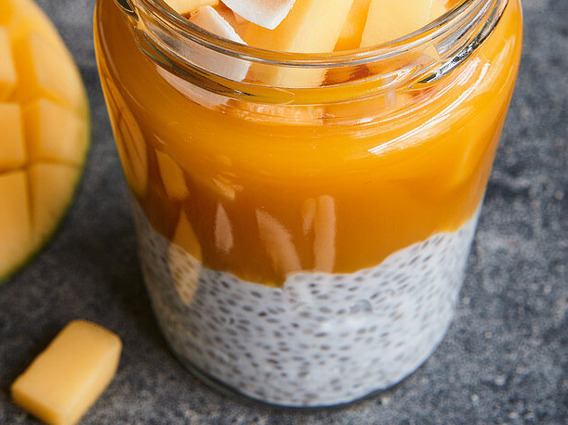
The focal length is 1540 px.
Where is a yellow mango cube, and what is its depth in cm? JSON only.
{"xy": [305, 20], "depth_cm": 26.5}
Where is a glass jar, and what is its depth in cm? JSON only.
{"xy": [295, 156], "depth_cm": 27.0}
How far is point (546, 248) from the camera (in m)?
0.370
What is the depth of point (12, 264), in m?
0.366
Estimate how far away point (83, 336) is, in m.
0.346
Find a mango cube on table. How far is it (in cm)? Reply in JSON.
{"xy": [69, 375], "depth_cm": 33.8}
